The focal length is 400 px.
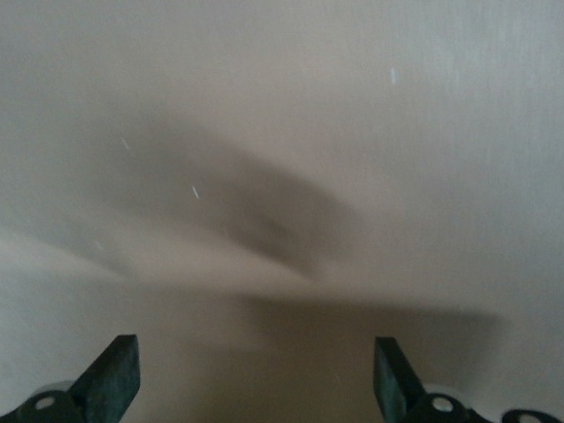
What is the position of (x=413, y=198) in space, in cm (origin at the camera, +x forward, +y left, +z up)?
(17.5, -5.7, 0.6)

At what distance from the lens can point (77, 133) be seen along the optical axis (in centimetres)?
16.6

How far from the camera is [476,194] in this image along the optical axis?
6.79 inches

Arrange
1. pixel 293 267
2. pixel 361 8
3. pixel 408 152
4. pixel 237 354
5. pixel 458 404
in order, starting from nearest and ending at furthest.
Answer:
pixel 458 404, pixel 361 8, pixel 408 152, pixel 293 267, pixel 237 354

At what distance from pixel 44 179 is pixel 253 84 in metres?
0.104

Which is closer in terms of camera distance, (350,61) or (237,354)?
(350,61)

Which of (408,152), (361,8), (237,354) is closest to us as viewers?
(361,8)

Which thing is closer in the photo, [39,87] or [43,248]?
[39,87]

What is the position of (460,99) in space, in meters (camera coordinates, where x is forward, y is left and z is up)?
(0.153, -0.069, 0.043)

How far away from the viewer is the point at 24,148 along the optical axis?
0.170m

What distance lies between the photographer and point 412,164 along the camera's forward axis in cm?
16.7

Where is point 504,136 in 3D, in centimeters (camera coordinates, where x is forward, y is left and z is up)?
(16.0, -9.0, 3.0)

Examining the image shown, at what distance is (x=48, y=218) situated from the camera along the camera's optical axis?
0.613 ft

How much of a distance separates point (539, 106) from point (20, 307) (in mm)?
267

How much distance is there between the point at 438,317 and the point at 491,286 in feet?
0.099

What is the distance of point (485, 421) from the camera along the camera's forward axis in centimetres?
10.6

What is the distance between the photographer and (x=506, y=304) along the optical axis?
0.201 meters

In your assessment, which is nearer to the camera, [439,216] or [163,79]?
[163,79]

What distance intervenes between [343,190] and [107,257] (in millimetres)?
120

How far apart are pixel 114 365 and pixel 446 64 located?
0.157 metres

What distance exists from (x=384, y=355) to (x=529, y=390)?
15.6 centimetres

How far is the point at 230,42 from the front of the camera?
5.78 inches

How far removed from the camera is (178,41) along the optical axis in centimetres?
14.7
